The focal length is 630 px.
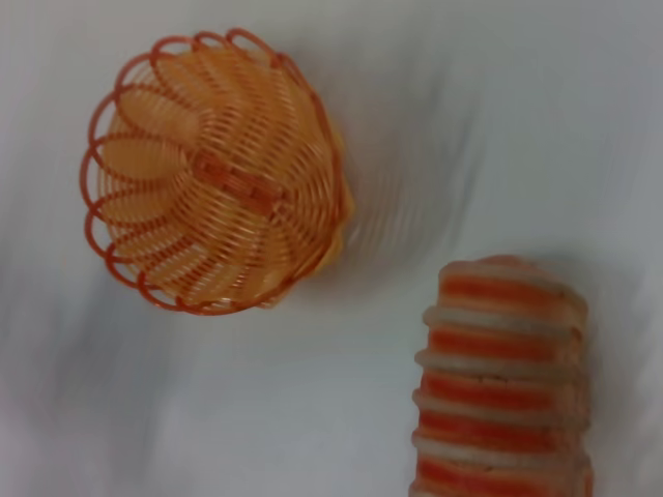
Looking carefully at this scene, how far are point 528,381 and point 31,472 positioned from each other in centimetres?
34.0

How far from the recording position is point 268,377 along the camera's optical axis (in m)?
0.32

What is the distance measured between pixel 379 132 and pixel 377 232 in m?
0.05

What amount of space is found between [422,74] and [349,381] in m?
0.15

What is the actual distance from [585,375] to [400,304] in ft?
0.28

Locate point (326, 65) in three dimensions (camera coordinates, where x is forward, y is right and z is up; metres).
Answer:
(0.331, -0.006, 0.097)

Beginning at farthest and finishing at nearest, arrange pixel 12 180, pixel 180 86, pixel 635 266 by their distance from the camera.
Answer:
pixel 12 180 → pixel 180 86 → pixel 635 266

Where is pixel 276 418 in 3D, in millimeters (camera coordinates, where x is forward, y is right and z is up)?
(312, -31, -84)

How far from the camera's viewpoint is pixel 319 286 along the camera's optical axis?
0.31 meters

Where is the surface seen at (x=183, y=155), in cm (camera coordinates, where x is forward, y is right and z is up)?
(37.5, -9.2, 5.6)

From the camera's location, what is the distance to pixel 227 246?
1.126ft

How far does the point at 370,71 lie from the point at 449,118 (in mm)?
53

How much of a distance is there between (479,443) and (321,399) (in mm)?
101

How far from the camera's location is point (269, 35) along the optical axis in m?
0.36

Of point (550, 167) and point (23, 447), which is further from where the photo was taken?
point (23, 447)

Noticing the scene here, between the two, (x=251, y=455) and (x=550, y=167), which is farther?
(x=251, y=455)

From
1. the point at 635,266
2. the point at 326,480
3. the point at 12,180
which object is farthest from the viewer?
the point at 12,180

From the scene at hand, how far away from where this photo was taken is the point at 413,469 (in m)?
0.27

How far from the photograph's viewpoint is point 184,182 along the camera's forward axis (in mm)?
370

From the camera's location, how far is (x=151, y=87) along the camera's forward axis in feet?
1.24

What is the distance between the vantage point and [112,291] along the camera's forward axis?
15.60 inches

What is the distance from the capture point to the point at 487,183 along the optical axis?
0.896 ft

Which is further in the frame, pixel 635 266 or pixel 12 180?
pixel 12 180
